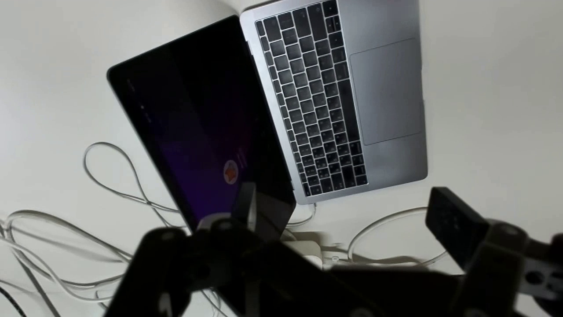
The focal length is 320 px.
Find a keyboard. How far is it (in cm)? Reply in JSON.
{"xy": [301, 41], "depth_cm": 41.5}
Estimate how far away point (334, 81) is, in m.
0.442
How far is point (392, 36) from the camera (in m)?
0.413
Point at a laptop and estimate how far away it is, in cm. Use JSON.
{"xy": [282, 89], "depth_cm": 44.9}
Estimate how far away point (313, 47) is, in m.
0.419
